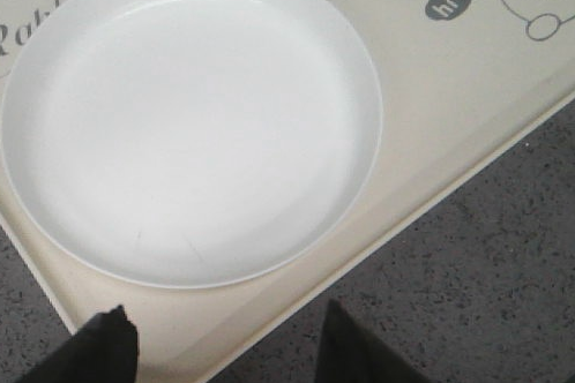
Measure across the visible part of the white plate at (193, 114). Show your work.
True size ≈ 18.2 cm
Edge pixels: (1, 130), (379, 130)
Size in the image = 379 − 1 = 378 px
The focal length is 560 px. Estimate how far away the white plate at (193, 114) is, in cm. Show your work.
Depth = focal length × true size ÷ size in the image = 560 × 18.2 ÷ 378 = 27.0 cm
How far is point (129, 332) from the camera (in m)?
0.122
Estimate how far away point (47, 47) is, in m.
0.296
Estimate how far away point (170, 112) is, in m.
0.295
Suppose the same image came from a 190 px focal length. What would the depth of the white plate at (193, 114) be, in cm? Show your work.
Depth = focal length × true size ÷ size in the image = 190 × 18.2 ÷ 378 = 9.1 cm
